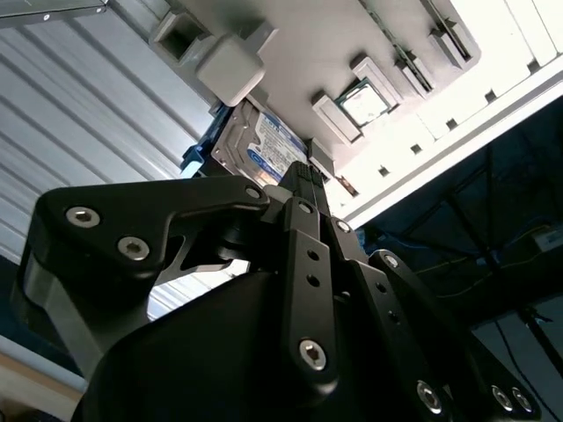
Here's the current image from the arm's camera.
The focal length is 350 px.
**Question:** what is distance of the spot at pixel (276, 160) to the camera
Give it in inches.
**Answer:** About 10.5 inches.

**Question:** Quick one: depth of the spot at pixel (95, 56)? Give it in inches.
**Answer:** About 12.8 inches.

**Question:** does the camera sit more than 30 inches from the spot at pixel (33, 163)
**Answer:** No.

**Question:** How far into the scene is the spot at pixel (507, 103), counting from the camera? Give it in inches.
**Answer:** About 12.9 inches.

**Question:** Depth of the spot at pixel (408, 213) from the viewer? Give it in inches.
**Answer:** About 52.4 inches.

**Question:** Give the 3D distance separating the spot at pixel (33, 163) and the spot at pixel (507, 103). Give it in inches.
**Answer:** About 19.8 inches.

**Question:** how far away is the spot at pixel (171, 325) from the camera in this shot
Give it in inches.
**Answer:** About 2.6 inches.

